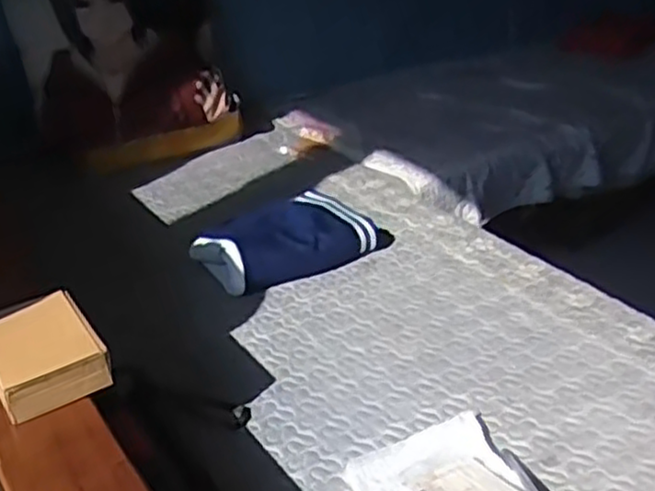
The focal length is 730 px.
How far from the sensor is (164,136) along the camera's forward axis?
1437 mm

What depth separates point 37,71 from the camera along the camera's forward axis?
4.255 ft

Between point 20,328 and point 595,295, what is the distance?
77.8 cm

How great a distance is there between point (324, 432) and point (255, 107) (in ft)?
3.095

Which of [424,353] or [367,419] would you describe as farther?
[424,353]

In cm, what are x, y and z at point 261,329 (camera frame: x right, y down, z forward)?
(-9.1, 11.7, 100.7)

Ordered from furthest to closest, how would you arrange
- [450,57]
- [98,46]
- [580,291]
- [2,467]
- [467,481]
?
[450,57]
[98,46]
[580,291]
[467,481]
[2,467]

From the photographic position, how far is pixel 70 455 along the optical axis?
0.602 m

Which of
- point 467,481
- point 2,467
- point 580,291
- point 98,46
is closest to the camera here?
point 2,467

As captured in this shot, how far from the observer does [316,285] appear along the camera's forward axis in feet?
3.611

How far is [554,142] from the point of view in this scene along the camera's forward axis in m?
1.565

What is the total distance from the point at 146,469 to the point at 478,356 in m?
0.445

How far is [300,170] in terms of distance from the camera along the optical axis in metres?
1.429

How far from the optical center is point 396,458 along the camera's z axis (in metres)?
0.804

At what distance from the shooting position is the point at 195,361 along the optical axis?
931mm

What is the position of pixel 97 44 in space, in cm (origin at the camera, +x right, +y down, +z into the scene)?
(-41.7, -36.4, 130.2)

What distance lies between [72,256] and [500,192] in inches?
34.58

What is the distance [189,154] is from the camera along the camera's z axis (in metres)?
1.486

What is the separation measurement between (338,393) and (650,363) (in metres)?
0.400

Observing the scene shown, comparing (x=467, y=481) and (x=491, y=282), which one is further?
(x=491, y=282)

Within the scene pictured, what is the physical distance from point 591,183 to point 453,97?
0.372 meters

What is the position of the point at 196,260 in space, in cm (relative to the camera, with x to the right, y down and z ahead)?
(-20.7, 2.4, 114.0)
